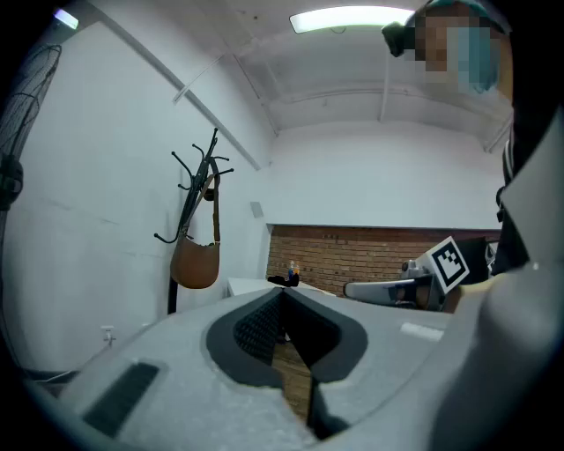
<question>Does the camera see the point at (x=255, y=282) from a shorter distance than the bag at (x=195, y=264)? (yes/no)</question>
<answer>No.</answer>
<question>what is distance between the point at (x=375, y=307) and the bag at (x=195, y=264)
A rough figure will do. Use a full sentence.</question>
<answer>In the real scene, the point at (x=375, y=307) and the bag at (x=195, y=264) are separated by 0.7 m, point to point.</answer>
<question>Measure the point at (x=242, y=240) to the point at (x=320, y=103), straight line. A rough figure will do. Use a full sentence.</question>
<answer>The actual distance between the point at (x=242, y=240) and the point at (x=320, y=103) is close to 2.2 m.</answer>
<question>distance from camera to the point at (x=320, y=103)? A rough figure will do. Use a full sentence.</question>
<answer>The z-distance from the camera to the point at (x=320, y=103) is 1.5 m.</answer>
